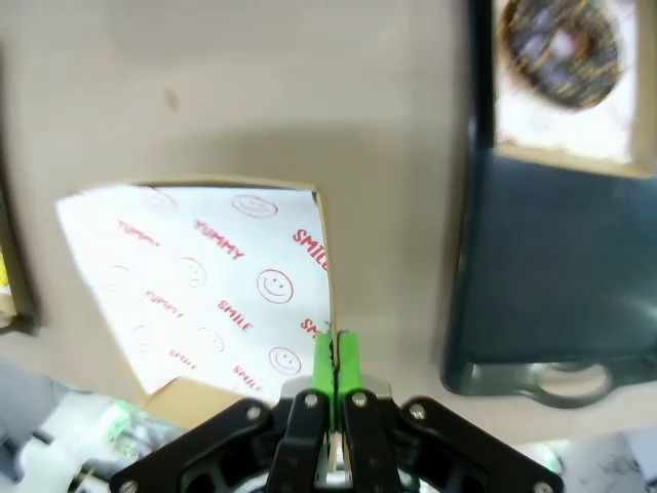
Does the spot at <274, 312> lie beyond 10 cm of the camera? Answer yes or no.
Yes.
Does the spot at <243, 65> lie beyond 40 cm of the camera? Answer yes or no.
No.
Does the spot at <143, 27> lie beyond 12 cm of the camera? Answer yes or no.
Yes.
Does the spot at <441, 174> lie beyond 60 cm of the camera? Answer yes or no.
No.
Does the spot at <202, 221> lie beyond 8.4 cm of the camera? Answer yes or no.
Yes.
